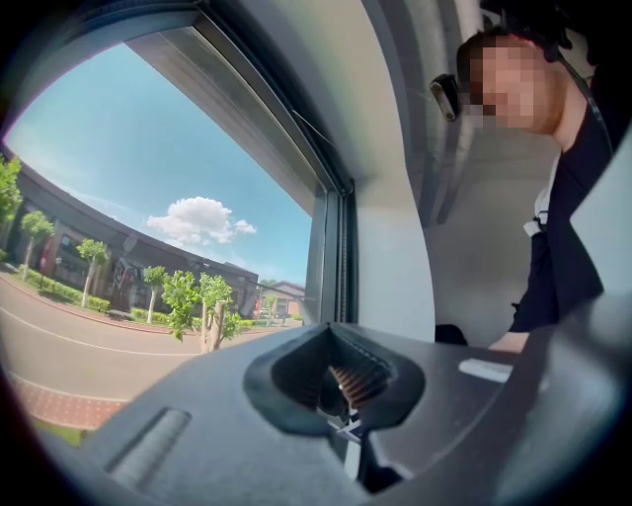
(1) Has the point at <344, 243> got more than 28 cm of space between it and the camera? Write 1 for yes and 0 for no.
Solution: 1
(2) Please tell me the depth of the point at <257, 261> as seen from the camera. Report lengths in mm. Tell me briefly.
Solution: The point at <257, 261> is at a depth of 416 mm.
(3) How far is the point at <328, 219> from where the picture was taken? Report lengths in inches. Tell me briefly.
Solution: Measured from the camera, the point at <328, 219> is 23.5 in away.
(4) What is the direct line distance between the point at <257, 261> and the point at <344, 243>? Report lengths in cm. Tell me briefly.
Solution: The Euclidean distance from the point at <257, 261> to the point at <344, 243> measures 30.0 cm.
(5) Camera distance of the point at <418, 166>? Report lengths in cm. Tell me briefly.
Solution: The point at <418, 166> has a depth from the camera of 76.3 cm.
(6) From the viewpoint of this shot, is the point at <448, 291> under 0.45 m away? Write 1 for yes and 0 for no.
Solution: 0
